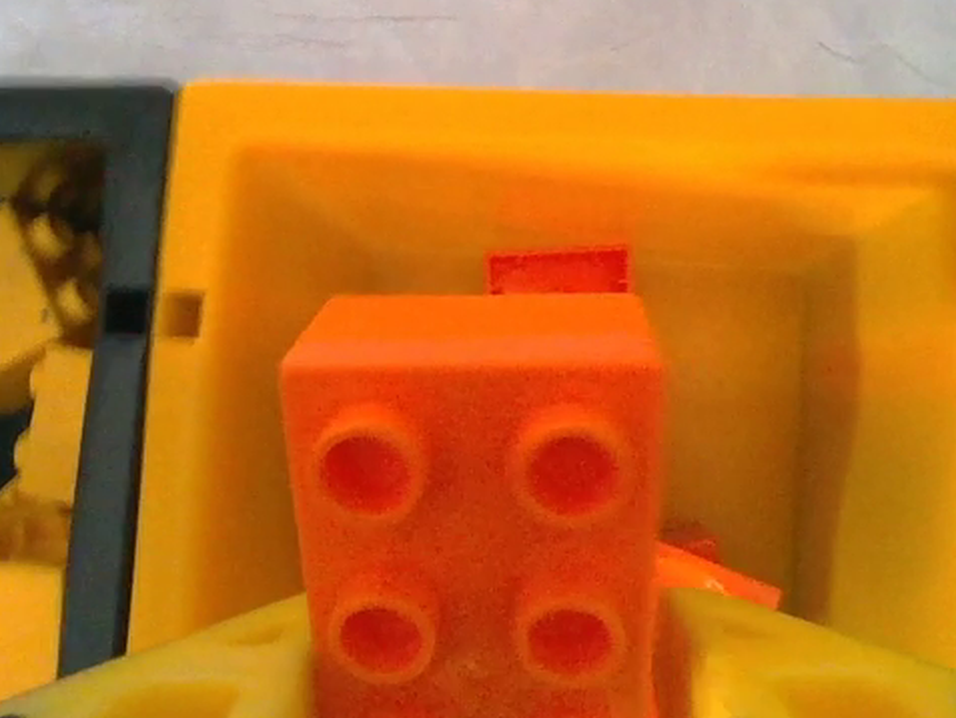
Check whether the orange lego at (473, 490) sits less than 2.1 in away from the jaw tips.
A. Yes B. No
A. Yes
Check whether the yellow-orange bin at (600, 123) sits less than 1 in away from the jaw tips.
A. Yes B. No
B. No
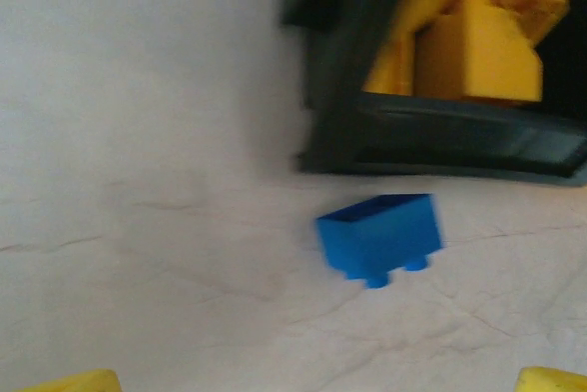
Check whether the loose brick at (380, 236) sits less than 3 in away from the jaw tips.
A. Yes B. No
A. Yes
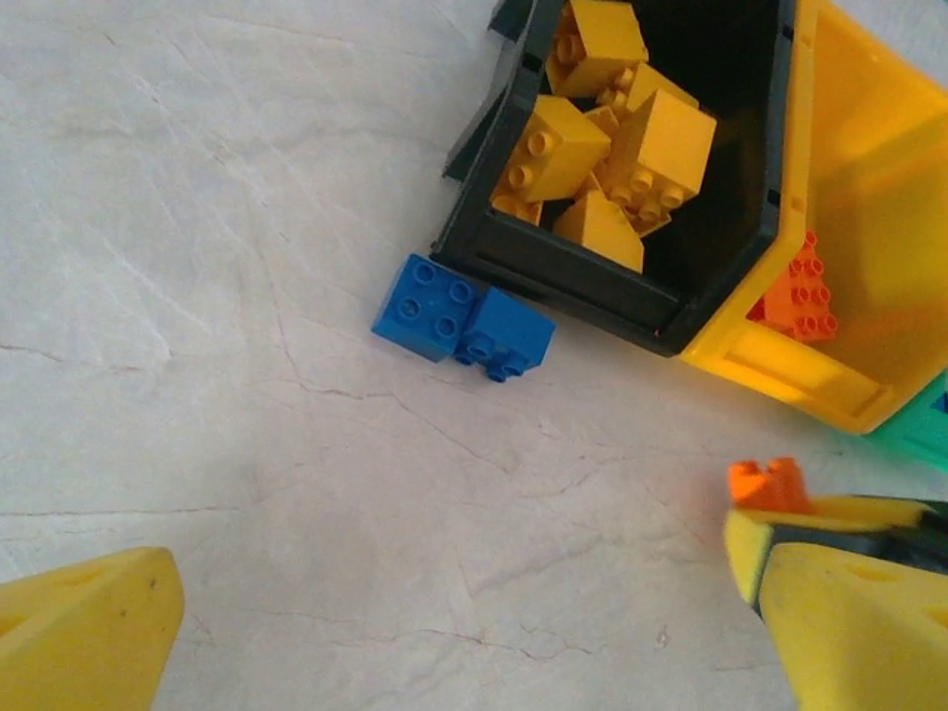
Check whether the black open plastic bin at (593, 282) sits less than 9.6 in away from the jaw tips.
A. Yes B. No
A. Yes
